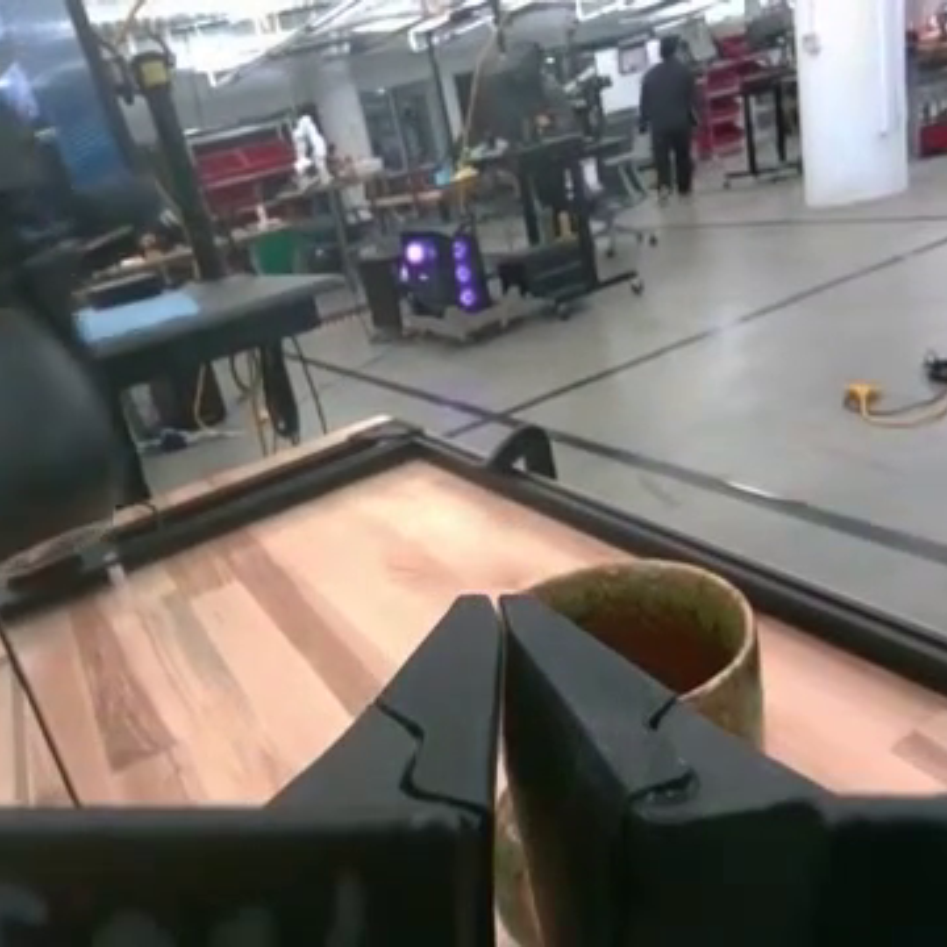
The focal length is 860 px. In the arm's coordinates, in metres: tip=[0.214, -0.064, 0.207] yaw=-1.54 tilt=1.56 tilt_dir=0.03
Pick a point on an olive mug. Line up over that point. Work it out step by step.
Olive mug: pixel (658, 632)
Spot straight below the gripper: below the picture
Offset right in the picture ~ 0.067 m
Offset up in the picture ~ 0.207 m
Picture right, in the arm's axes = (cos(yaw), sin(yaw)) = (cos(-1.54), sin(-1.54)) = (0.031, -1.000)
Picture up, in the arm's axes = (-sin(yaw), cos(yaw)) = (1.000, 0.031)
Move = offset right * picture right + offset up * picture up = 0.067 * (0.031, -1.000) + 0.207 * (1.000, 0.031) = (0.209, -0.061) m
Target = tip + move = (0.214, -0.064) + (0.209, -0.061) = (0.423, -0.125) m
Distance to move = sqrt(0.209**2 + (-0.061)**2) = 0.218 m
Already lined up (within 0.02 m)? 0.218 >= 0.02, so no
